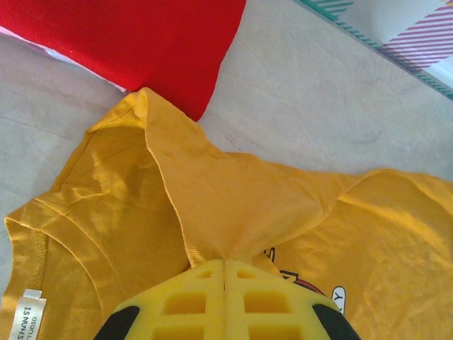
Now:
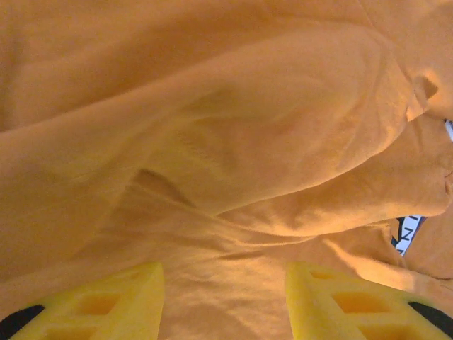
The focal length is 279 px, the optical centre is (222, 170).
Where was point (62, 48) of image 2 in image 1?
out of view
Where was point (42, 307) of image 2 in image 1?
on the gripper
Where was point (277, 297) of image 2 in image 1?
out of view
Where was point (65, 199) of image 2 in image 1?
out of view
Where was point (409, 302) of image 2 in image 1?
on the gripper
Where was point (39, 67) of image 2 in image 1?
out of view
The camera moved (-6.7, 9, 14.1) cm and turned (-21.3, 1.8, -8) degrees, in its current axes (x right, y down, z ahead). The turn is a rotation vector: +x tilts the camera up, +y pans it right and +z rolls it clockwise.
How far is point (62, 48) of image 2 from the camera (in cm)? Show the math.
In image 1: out of view, so can't triangulate
Depth by eye ≈ 9.2 cm
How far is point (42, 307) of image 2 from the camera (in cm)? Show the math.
In image 1: it moves with the camera, so can't triangulate
Depth by eye ≈ 6.4 cm
